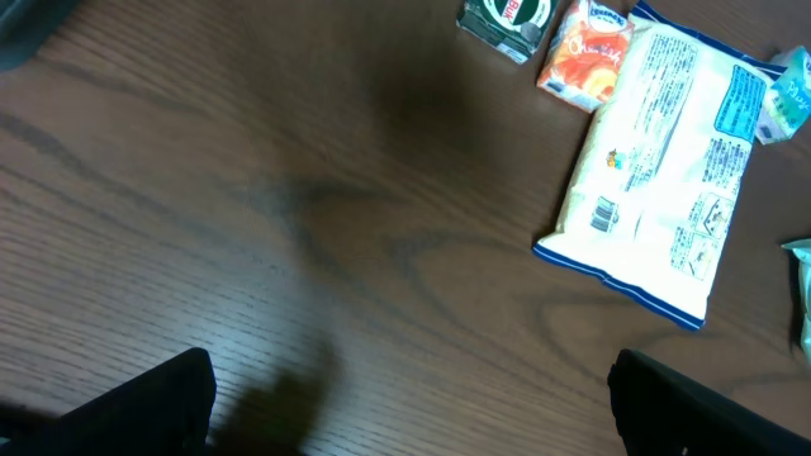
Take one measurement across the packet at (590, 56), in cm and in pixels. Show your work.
True span ≈ 5.3 cm
Edge pixels: (554, 39), (618, 69)
Span in pixels = √((618 − 554)² + (69 − 39)²) = 71 px
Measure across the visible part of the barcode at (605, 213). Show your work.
True span ≈ 2.2 cm
Edge pixels: (600, 230), (610, 201)
Span in pixels = √((610 − 600)² + (230 − 201)²) = 31 px
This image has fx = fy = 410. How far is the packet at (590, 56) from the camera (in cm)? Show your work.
Depth = focal length × true span / span in pixels = 410 × 5.3 / 71 = 30.6 cm
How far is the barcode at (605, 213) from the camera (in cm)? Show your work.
Depth = focal length × true span / span in pixels = 410 × 2.2 / 31 = 29.1 cm
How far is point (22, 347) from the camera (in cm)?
23.0
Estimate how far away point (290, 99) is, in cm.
27.5
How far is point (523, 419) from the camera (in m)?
0.304
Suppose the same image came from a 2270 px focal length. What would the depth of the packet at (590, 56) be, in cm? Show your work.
Depth = focal length × true span / span in pixels = 2270 × 5.3 / 71 = 169.5 cm
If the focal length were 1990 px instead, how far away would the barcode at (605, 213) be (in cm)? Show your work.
Depth = focal length × true span / span in pixels = 1990 × 2.2 / 31 = 141.2 cm
